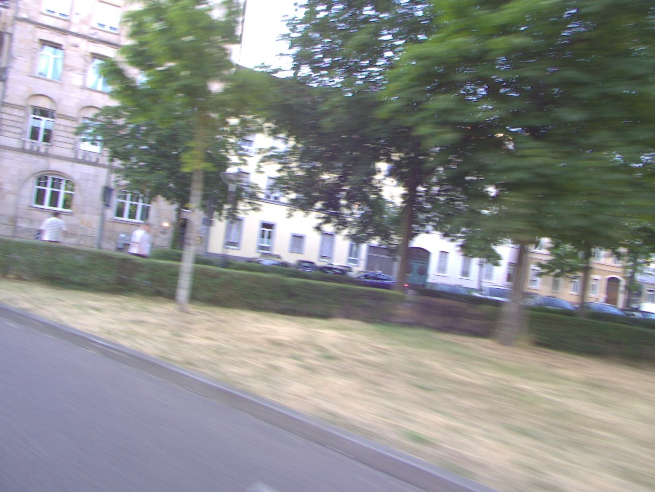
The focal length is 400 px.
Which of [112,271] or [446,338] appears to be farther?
[112,271]

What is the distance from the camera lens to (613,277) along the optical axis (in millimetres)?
41482

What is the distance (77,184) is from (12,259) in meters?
22.8

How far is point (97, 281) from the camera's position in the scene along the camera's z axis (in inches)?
340

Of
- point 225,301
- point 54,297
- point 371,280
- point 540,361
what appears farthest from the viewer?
point 371,280

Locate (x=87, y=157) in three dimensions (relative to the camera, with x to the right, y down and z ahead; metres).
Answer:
(-16.15, -5.73, 28.54)

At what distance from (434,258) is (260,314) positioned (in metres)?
29.6

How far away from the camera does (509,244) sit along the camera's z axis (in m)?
6.59

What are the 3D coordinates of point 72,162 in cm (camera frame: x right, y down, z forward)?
(-1695, -533, 2822)

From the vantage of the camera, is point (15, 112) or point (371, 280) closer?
point (371, 280)

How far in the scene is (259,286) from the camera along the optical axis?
852 centimetres

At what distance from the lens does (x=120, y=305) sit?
7.17m

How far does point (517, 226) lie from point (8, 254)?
31.5ft

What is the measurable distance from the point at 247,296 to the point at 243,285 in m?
0.24

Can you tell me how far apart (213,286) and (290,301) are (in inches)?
63.4

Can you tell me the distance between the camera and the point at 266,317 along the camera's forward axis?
7.91 m

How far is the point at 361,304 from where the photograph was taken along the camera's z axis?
8.78 meters

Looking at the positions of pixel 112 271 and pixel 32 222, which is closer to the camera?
pixel 112 271

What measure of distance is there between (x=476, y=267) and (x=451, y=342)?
31.7 meters

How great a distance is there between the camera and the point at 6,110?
27333mm

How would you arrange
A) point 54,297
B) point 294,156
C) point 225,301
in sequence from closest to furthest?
point 54,297 < point 225,301 < point 294,156

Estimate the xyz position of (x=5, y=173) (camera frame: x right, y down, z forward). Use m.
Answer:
(-20.56, -4.45, 27.35)

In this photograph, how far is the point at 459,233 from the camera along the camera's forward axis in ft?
26.3
